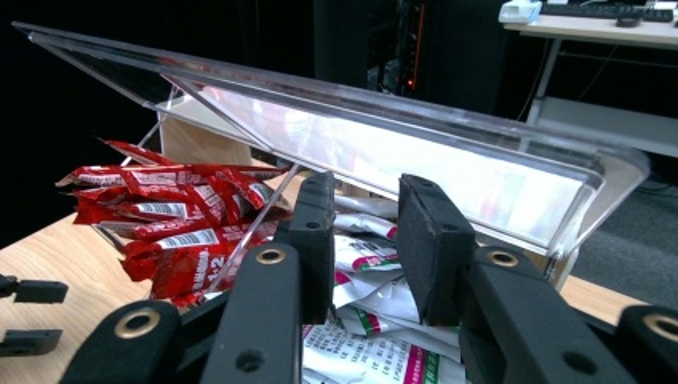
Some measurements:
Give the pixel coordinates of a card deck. not found
